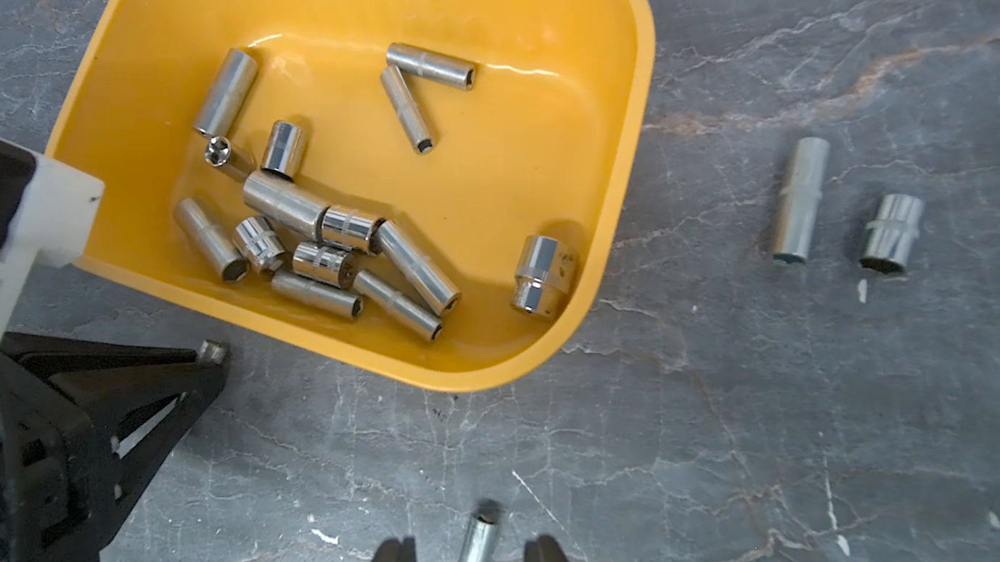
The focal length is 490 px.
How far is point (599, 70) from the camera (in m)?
0.216
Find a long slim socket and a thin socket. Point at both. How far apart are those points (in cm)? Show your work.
Long slim socket: at (372, 287), depth: about 22.6 cm
Thin socket: at (401, 247), depth: about 22.3 cm
Gap across the image: about 2.2 cm
Depth gap = 22.6 - 22.3 = 0.3 cm
Straight-line distance = sqrt(gap across the image^2 + depth gap^2) = sqrt(2.2^2 + 0.3^2) = 2.2 cm
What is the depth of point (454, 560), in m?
0.206
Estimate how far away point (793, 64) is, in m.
0.219
